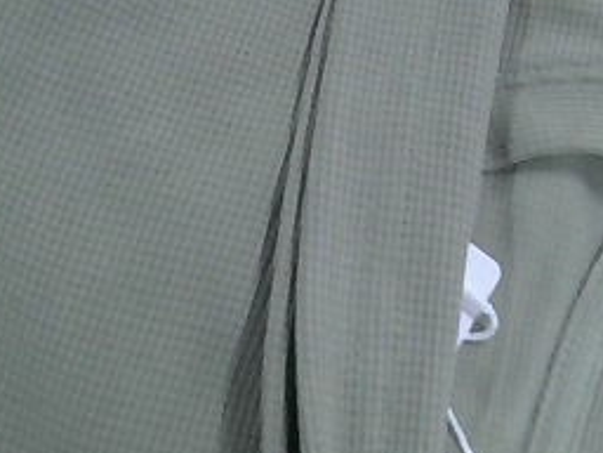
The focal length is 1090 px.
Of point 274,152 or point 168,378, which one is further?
point 274,152

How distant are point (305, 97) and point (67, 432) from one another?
8.5 centimetres

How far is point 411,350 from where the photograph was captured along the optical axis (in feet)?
0.71

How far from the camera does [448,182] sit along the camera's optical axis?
0.23 m

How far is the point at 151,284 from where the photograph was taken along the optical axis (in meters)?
0.21

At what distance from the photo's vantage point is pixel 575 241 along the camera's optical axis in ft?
0.79

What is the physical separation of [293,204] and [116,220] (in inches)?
1.40

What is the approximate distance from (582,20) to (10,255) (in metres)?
0.14

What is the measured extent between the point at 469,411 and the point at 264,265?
5.2cm

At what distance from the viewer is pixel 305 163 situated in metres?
0.23

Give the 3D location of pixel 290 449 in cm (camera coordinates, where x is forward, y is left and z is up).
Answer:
(20.6, 0.2, -4.3)

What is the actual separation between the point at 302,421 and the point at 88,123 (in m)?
0.07

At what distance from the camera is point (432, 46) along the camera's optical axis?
241 mm

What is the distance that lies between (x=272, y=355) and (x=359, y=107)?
0.190ft

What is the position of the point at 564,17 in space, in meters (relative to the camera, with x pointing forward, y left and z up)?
(0.255, -0.060, 0.048)

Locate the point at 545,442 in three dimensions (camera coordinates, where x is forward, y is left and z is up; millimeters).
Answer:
(224, -50, -45)

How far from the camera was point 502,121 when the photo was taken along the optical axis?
245mm

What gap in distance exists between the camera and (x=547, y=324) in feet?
0.77

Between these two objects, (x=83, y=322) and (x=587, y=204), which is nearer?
(x=83, y=322)

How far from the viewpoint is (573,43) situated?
9.94 inches
